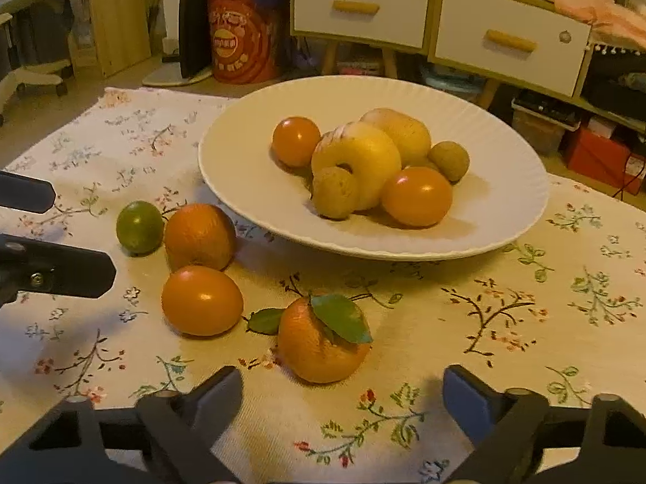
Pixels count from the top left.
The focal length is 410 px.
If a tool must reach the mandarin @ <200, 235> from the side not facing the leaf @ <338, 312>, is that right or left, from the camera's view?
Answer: left
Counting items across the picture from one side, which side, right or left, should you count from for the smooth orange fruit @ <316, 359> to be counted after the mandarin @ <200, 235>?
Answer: left
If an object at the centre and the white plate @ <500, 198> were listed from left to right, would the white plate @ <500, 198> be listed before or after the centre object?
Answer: after
